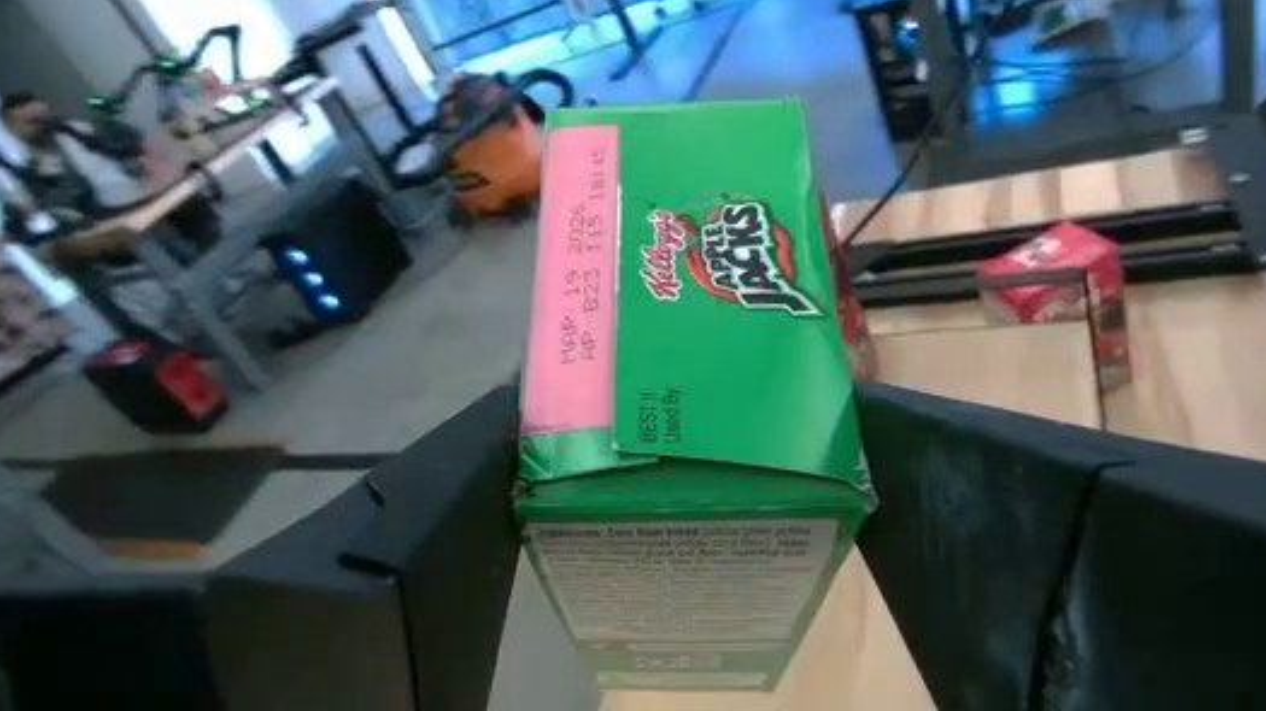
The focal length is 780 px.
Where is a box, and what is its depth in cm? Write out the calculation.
Position in the image: (698, 497)
Edges: (524, 395), (852, 395)
Size in the image = 852 - 524 = 328 px
Real size ~ 4.0 cm
Depth = focal length * real size / size in the image = 780 * 4.0 / 328 = 9.5 cm
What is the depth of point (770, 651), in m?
0.144
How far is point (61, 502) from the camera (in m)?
3.217
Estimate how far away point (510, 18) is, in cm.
479.8
